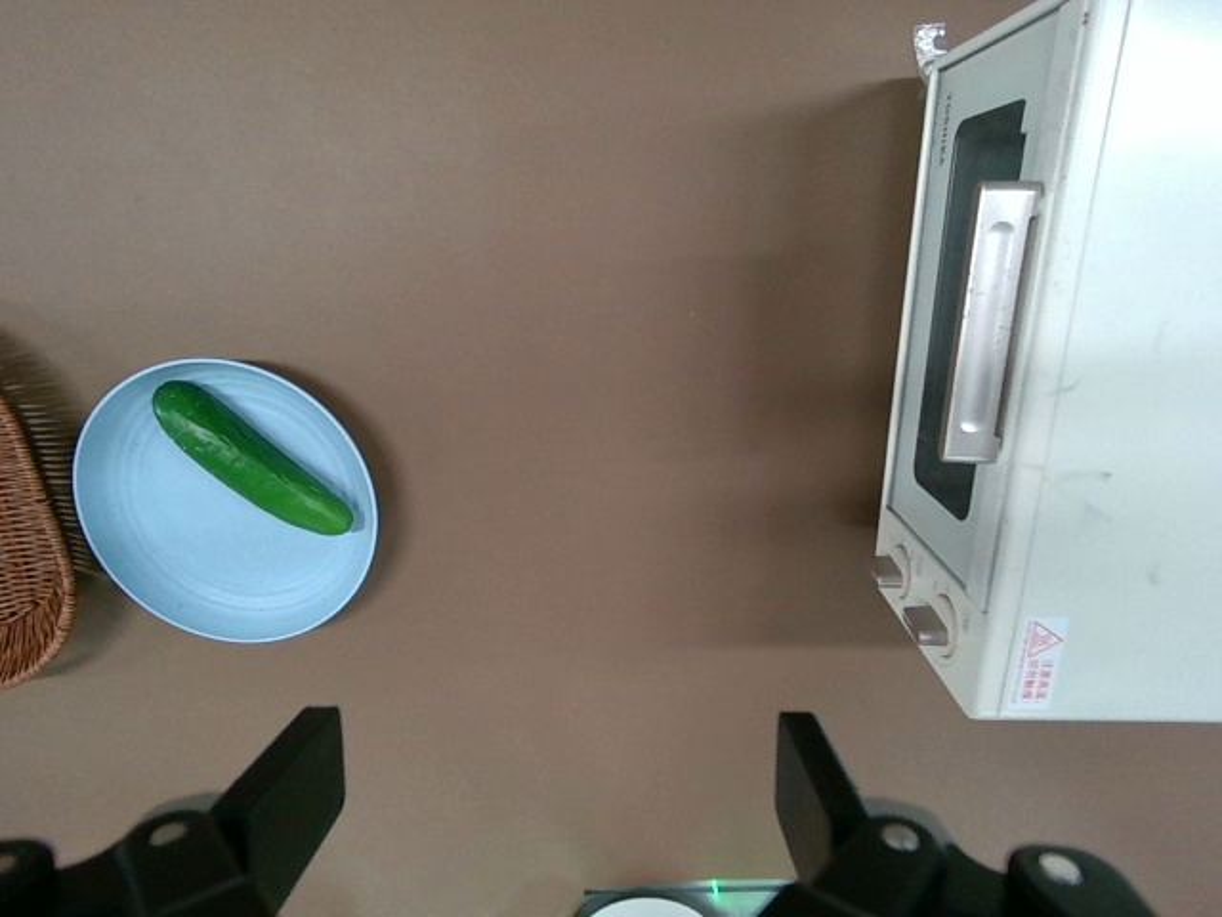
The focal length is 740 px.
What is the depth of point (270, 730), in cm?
62.9
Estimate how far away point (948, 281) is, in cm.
44.6
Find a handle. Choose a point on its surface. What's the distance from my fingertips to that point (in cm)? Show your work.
Where the fingertips would meet: pixel (573, 712), depth ~ 15.5 cm
Handle: pixel (988, 321), depth ~ 34.6 cm
Ahead = object depth - fingertip depth = 34.6 - 15.5 = 19.1 cm
Right of the fingertips ~ 18.4 cm
Down from the fingertips ~ -11.8 cm
Straight-line distance = sqrt(ahead**2 + right**2 + down**2) = sqrt(19.1**2 + 18.4**2 + (-11.8)**2) = 29.0 cm
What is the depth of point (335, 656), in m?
0.608
